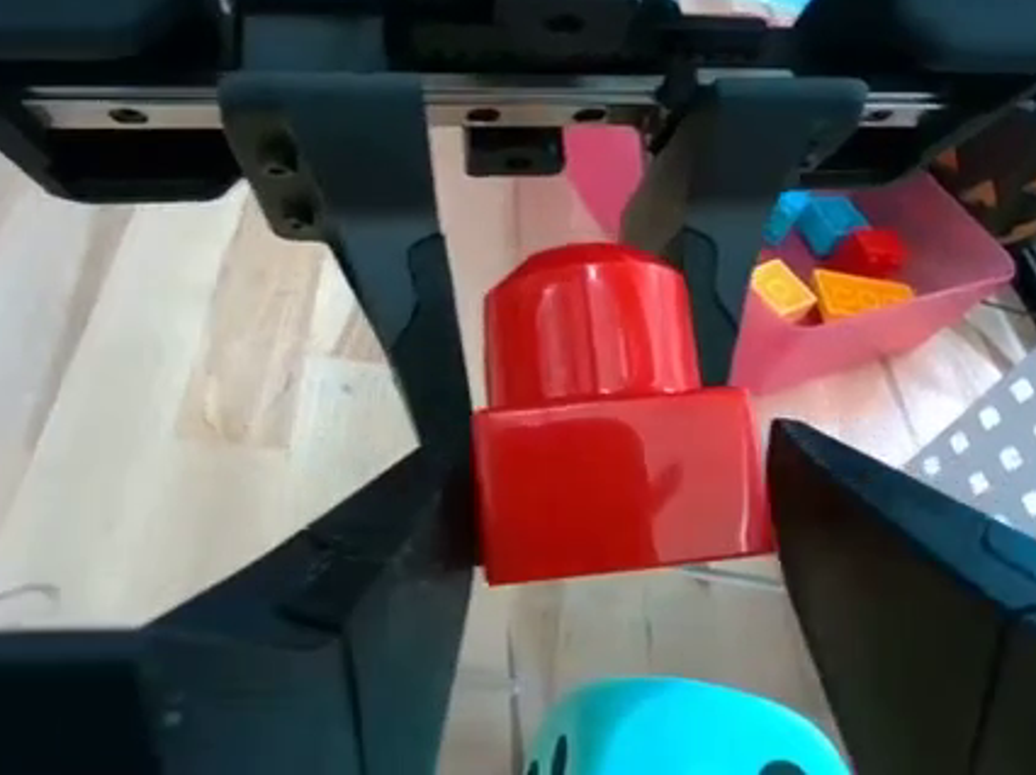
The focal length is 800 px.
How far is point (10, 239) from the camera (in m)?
0.336
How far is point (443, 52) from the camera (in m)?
0.133
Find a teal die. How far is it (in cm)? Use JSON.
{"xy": [640, 725], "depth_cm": 20.6}
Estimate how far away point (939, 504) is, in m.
0.079
